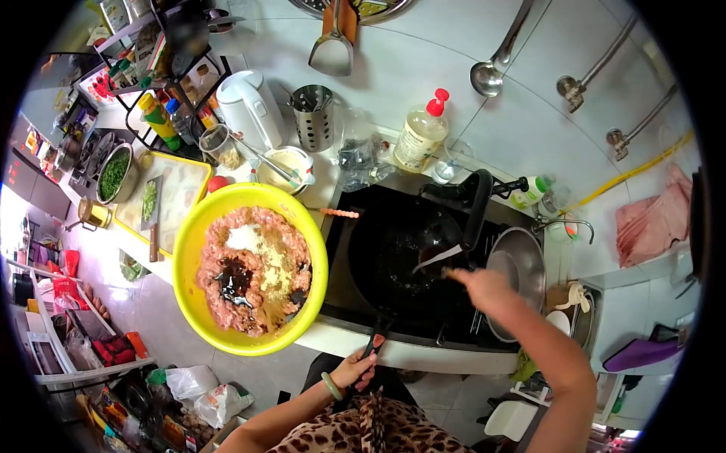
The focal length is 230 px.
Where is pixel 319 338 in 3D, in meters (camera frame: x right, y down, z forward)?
(-0.078, 0.265, 0.492)

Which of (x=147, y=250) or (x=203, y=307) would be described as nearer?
(x=203, y=307)

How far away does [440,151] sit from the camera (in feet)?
1.916

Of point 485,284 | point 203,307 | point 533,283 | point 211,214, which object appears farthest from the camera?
point 533,283

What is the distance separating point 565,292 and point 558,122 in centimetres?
51.6

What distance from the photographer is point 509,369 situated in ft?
1.573

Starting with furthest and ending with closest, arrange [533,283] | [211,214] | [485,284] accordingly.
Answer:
[533,283] > [211,214] > [485,284]

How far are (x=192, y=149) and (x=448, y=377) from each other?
5.579ft

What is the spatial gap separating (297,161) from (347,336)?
1.459 feet

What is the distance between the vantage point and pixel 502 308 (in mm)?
314

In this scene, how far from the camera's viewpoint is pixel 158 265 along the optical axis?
48.7 centimetres

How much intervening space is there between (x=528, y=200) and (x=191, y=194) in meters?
1.012

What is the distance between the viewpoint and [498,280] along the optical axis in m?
0.350

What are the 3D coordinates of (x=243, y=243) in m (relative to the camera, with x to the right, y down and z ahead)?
(-0.240, 0.041, 0.468)

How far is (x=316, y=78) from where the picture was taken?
484 mm

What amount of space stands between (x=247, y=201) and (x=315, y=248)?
0.206 metres

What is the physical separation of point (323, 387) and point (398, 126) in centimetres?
66.5

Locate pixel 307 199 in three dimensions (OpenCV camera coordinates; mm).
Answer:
(-125, -70, 632)

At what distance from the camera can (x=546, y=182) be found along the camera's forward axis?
47.4cm

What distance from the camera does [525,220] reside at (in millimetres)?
623

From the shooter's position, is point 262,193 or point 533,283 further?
point 533,283

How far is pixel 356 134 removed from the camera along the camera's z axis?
1.954ft

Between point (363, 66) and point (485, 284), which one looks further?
point (363, 66)
